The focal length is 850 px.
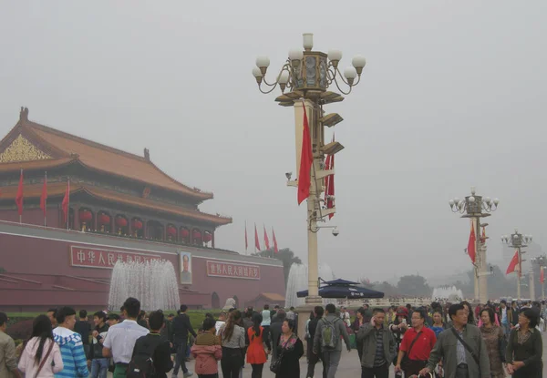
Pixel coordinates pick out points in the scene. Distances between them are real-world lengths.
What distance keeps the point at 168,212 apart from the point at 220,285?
4.60 m

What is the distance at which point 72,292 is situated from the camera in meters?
29.5

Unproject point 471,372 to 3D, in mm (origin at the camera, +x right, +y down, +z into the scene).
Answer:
(1456, 1346, 6242)

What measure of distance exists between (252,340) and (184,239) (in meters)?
34.9

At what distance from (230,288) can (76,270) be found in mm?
13495

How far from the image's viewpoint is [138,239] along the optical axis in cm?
3631

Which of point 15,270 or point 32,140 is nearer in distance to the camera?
point 15,270

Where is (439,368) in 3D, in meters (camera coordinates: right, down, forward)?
(1.62, 1.75, 8.27)

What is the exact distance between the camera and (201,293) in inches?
1501

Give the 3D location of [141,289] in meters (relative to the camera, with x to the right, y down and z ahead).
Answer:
(-5.14, 3.91, 33.16)

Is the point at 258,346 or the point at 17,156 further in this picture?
the point at 17,156

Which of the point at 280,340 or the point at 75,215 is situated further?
the point at 75,215

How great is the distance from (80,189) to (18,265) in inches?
226

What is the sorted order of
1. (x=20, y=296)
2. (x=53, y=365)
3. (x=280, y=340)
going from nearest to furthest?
(x=53, y=365) < (x=280, y=340) < (x=20, y=296)

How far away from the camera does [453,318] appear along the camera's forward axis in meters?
6.43

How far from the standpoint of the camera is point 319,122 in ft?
53.1

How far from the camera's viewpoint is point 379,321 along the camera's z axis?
8.15m

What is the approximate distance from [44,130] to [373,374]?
31137 mm

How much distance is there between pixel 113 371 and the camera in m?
6.85

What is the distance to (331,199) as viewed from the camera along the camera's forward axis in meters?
16.3

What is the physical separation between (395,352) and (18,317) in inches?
641

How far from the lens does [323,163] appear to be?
1612 centimetres

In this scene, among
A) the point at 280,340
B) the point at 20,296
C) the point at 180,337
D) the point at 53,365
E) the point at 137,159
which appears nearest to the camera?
the point at 53,365
